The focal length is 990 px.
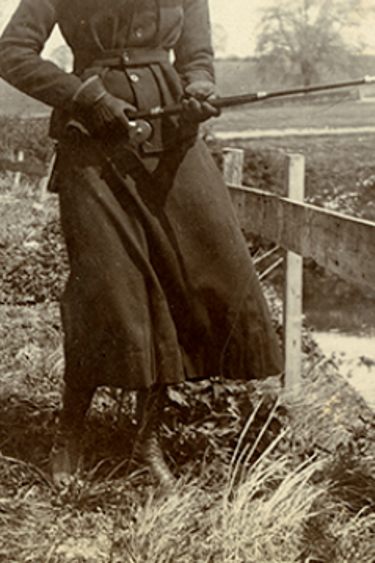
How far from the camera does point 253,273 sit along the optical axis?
369 centimetres

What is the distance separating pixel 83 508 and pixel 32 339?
1746 millimetres

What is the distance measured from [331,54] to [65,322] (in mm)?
1999

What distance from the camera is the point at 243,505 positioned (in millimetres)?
3561

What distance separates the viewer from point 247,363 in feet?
12.1

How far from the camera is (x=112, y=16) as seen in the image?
11.6 feet

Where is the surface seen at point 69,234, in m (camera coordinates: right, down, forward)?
(-0.43, -0.17, 3.64)

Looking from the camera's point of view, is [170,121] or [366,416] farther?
[366,416]

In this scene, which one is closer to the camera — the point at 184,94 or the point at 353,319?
the point at 184,94

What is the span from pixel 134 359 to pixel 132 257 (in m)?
0.37

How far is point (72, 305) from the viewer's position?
3665 millimetres

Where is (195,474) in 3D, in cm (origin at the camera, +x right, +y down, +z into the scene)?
(3, 76, 401)

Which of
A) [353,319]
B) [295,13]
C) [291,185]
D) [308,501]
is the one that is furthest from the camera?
[353,319]

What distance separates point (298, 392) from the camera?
5.20m

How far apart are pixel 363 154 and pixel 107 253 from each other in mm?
9161

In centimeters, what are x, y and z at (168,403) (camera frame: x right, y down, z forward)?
(-8, 54, 449)

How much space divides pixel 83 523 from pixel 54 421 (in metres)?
0.83

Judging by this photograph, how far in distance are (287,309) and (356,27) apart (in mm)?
1534

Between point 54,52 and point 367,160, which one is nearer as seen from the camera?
point 54,52

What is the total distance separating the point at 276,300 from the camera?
8022mm

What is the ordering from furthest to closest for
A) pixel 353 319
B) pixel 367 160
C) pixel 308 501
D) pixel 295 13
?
1. pixel 367 160
2. pixel 353 319
3. pixel 295 13
4. pixel 308 501

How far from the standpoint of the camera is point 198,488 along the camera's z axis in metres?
3.77

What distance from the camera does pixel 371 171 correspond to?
459 inches
